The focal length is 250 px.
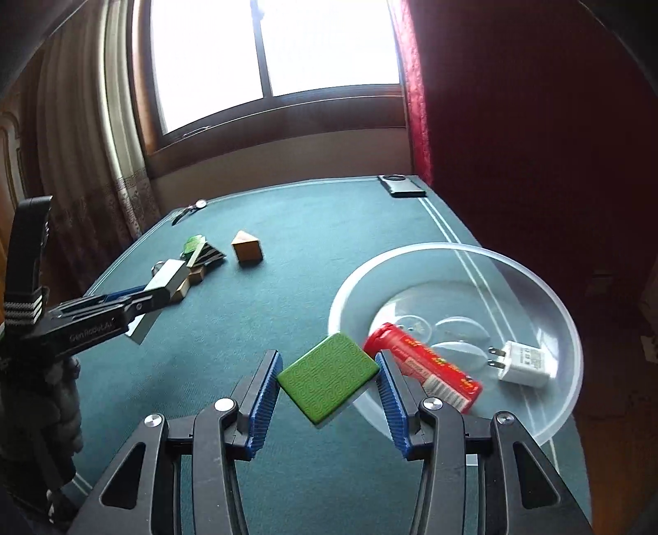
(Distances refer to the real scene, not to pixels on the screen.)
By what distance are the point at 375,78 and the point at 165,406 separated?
3.458 ft

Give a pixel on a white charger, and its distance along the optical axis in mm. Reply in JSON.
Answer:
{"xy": [524, 362], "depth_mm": 149}

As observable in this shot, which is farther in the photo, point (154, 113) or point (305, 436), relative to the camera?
point (154, 113)

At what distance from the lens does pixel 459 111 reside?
412mm

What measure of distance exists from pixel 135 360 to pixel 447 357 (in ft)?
1.061

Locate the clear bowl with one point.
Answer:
(568, 321)

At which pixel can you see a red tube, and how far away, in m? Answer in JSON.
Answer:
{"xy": [428, 366], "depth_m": 0.157}

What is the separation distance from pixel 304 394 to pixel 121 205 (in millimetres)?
1096

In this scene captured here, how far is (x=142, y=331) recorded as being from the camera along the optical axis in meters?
0.175

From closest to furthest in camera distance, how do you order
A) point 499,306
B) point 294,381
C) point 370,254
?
point 294,381
point 499,306
point 370,254

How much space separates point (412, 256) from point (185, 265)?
0.765 feet

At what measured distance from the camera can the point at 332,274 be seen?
297 mm

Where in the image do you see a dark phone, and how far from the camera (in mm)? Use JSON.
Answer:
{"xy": [401, 185], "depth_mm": 516}

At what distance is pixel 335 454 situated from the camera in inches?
5.66

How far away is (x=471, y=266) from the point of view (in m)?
0.270

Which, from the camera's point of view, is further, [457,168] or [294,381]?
[457,168]

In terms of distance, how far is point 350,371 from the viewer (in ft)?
0.345

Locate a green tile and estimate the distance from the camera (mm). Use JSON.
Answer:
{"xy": [328, 373], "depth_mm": 105}

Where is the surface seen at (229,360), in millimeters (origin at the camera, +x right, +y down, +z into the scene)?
(-93, 65, 215)

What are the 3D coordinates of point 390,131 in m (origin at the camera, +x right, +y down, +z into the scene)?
(0.191, -0.500, 0.678)

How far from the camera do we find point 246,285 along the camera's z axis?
0.301 metres

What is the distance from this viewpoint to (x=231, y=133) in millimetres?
709
